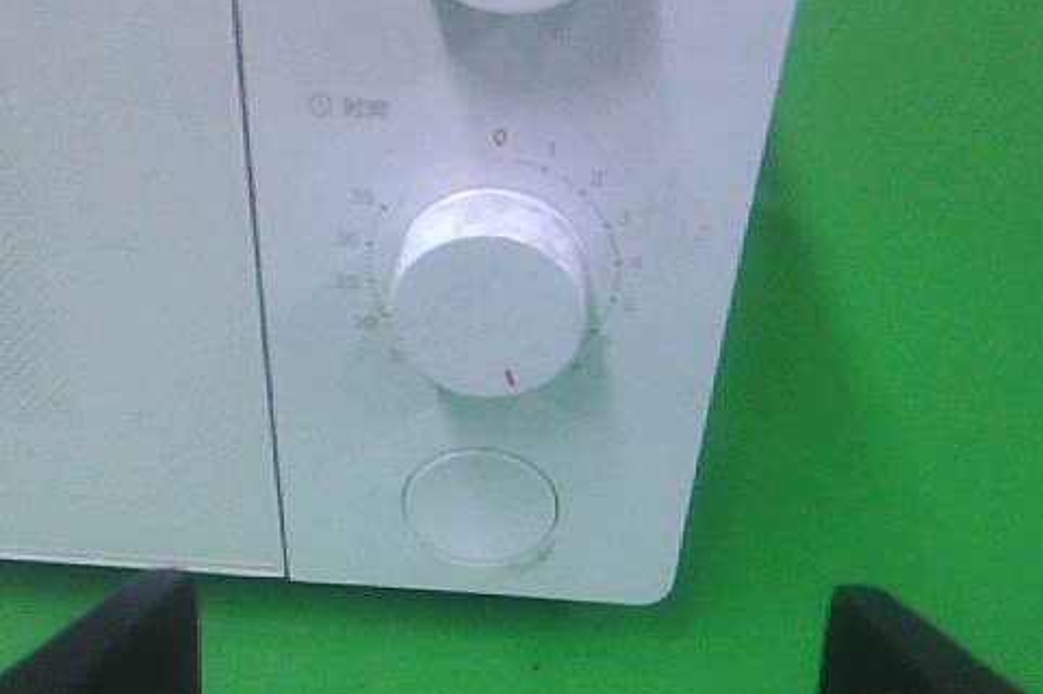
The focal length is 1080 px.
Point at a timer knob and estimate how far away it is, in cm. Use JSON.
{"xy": [493, 291], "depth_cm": 19.3}
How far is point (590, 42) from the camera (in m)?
0.18
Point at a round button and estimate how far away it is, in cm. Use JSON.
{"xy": [478, 504], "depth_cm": 24.3}
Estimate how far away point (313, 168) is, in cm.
19.7
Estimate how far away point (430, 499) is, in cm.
24.3
